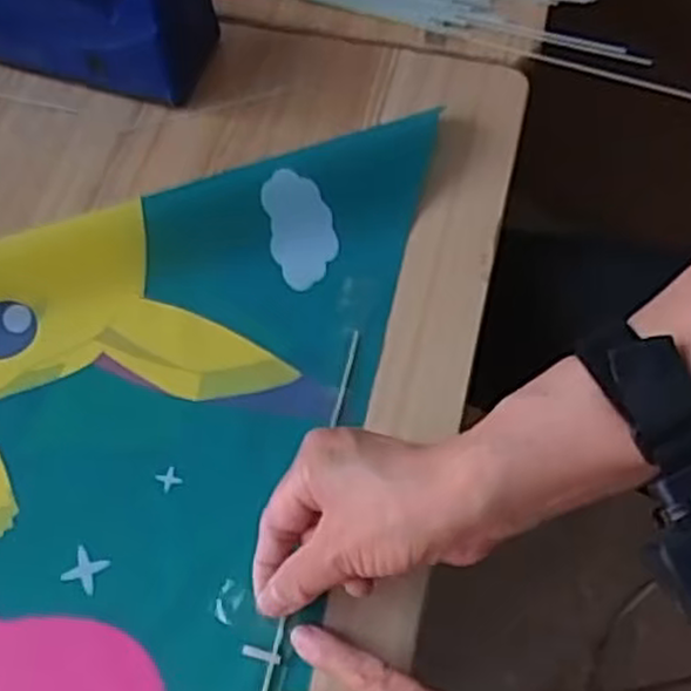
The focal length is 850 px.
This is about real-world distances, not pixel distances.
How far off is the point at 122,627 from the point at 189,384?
12.9 cm

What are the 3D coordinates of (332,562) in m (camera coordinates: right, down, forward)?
(-0.006, 0.090, 0.360)

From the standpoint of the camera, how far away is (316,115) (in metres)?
0.550

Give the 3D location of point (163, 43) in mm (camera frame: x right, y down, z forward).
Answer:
(-110, -183, 503)

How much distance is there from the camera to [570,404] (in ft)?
1.052

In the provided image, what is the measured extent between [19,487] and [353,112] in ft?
1.025

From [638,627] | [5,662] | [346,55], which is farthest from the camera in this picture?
[638,627]

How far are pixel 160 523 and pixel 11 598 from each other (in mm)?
79

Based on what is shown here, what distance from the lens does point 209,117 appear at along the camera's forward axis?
54.0 centimetres

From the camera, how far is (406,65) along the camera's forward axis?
0.563 metres

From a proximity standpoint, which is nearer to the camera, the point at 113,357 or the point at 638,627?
the point at 113,357

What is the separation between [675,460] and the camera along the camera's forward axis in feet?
1.006

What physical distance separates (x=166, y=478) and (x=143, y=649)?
84 millimetres

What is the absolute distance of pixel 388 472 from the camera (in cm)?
34.6

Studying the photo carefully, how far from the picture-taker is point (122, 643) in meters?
0.404

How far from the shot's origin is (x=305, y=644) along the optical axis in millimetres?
400

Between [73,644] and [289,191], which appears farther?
[289,191]

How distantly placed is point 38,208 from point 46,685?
28.8cm

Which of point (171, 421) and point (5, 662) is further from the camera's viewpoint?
point (171, 421)

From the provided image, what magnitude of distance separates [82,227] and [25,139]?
100 mm

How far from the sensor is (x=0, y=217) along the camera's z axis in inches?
20.81

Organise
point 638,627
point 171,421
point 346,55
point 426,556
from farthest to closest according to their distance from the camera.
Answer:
point 638,627
point 346,55
point 171,421
point 426,556

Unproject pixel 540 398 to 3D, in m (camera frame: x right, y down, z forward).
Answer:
(0.072, 0.019, 0.327)
